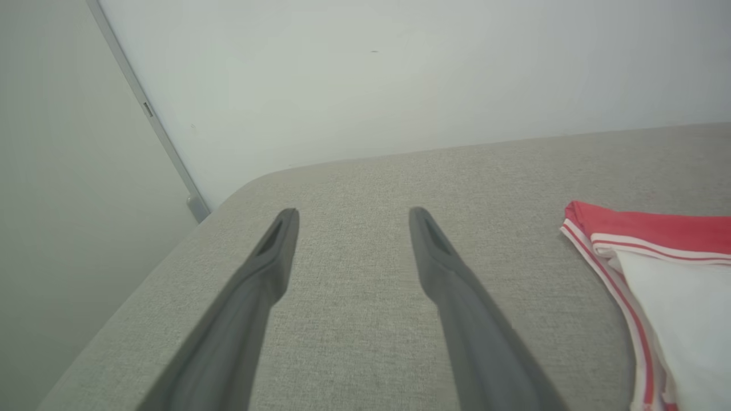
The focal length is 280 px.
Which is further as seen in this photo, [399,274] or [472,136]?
[472,136]

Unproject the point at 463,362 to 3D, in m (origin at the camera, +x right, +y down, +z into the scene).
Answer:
(0.022, 0.038, 0.062)

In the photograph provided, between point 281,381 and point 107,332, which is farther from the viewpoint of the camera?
point 107,332

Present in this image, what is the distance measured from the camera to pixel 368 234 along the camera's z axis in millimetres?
304

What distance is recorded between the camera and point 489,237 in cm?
26.3

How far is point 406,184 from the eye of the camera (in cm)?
37.9

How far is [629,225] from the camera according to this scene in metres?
0.211

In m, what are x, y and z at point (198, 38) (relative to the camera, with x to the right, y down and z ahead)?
(-0.385, -0.364, 0.626)

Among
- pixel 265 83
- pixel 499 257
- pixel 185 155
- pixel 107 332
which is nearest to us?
pixel 499 257

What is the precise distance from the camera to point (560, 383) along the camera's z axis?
0.161m

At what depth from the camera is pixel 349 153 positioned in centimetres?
70.4

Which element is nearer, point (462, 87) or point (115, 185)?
point (462, 87)

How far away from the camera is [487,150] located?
0.435m

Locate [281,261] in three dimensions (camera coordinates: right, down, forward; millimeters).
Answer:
(-25, 20, 84)

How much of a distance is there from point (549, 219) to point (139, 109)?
92.8cm

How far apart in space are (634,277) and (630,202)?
0.119 m

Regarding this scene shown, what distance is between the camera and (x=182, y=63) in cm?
66.4

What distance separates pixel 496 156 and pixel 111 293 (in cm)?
87.7

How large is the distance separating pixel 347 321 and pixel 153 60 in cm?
81.5

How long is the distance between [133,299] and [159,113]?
0.637 m

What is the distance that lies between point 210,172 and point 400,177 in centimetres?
67.6

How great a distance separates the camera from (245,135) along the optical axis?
0.741 m

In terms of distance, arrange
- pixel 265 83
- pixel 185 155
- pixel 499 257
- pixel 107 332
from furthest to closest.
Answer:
pixel 185 155 > pixel 265 83 > pixel 107 332 > pixel 499 257
